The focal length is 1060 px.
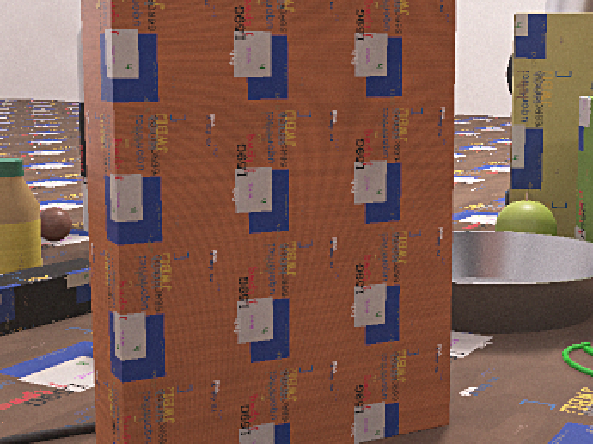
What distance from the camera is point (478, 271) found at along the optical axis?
1.01m

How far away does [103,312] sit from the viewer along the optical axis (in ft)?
1.81

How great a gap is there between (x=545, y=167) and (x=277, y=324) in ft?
2.35

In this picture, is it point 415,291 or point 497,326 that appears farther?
point 497,326

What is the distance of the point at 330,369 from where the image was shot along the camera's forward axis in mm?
582

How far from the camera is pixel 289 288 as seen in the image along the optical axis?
563mm

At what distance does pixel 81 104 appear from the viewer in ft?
4.21

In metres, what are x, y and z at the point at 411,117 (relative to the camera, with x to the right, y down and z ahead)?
(0.063, -0.057, 0.581)

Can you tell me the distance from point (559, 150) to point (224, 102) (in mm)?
749

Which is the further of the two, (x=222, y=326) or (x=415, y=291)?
(x=415, y=291)

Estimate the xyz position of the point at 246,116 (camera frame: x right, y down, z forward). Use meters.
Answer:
(-0.025, -0.054, 0.539)

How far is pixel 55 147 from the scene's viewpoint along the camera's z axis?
240.7 centimetres

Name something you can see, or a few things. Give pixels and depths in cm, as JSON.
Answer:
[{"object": "pan", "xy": [564, 262], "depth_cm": 96.9}, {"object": "bottle", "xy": [6, 221], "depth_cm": 90.1}]

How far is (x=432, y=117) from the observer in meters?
0.59

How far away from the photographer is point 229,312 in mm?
550

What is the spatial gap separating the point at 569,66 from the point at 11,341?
692 millimetres

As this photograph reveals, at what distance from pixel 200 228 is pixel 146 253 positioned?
30 millimetres
